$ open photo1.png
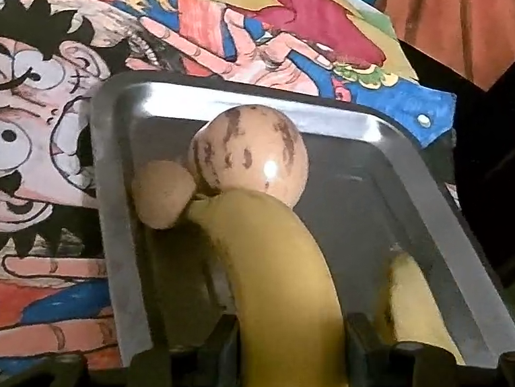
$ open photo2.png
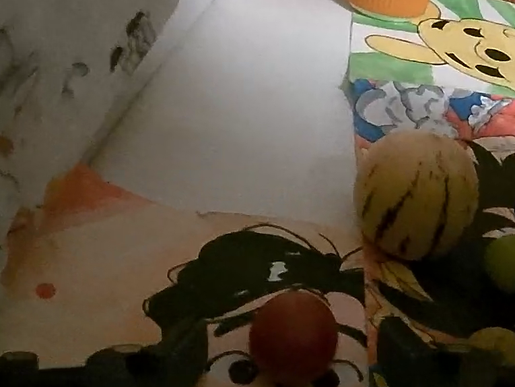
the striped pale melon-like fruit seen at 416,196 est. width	0.051 meters
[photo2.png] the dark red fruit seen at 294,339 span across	0.030 meters
